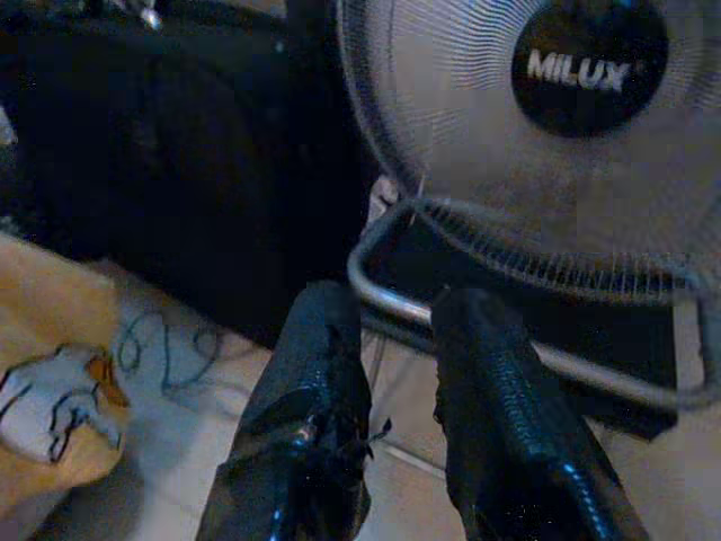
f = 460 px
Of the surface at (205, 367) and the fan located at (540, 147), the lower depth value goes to the fan located at (540, 147).
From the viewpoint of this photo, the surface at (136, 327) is ninety-seven centimetres away.
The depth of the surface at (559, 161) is thirty-eight centimetres.
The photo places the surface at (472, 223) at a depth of forty-nine centimetres.
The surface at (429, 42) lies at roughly thirty-nine centimetres from the camera.
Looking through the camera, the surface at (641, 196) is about thirty-seven centimetres away.
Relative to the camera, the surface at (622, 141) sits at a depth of thirty-five centimetres.
